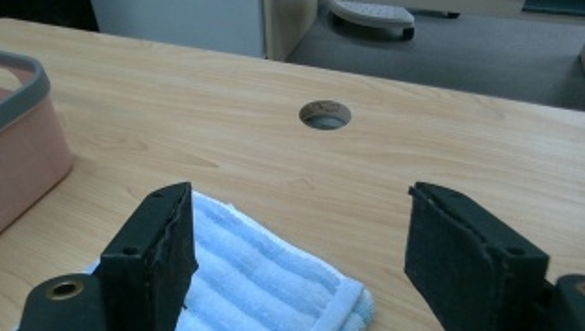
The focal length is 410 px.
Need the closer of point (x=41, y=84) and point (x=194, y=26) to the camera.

Point (x=41, y=84).

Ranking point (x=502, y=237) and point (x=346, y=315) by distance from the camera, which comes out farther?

I think point (x=346, y=315).

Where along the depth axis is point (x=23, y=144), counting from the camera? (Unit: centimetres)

Around 28 cm.

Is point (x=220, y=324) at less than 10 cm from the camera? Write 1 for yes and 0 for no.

0

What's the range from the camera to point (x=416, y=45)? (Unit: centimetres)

Approximately 176 cm.

